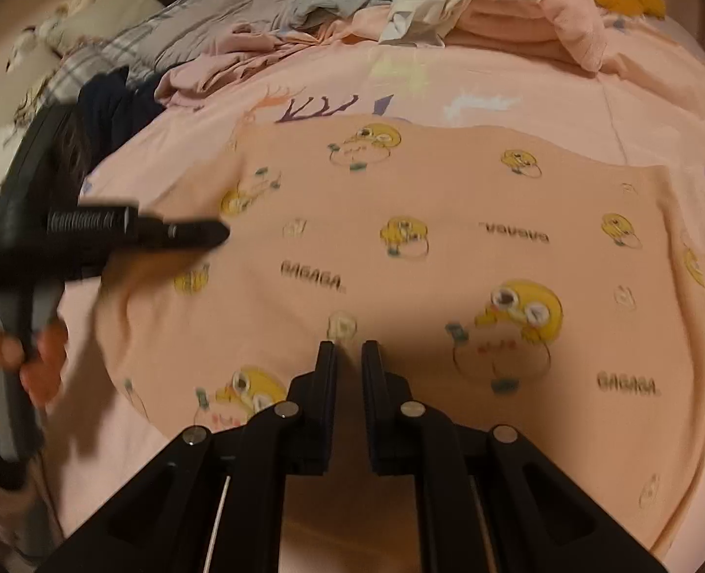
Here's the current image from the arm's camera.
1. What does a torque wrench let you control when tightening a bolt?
How much turning force is applied
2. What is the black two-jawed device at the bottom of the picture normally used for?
Gripping and picking things up
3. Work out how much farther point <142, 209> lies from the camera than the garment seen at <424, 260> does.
Roughly 11.0 centimeters.
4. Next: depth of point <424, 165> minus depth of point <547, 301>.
Roughly 5.4 centimeters.
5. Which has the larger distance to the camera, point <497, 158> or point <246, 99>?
Point <246, 99>.
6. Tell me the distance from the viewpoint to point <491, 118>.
Roughly 19.0 centimeters.
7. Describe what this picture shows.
A peach-coloured cloth printed with cartoon ducks lies spread on a pale pink sheet, with black gripper jaws in front, another black device at the left and more fabric piled behind.
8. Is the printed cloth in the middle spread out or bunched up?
It is spread out mostly flat.
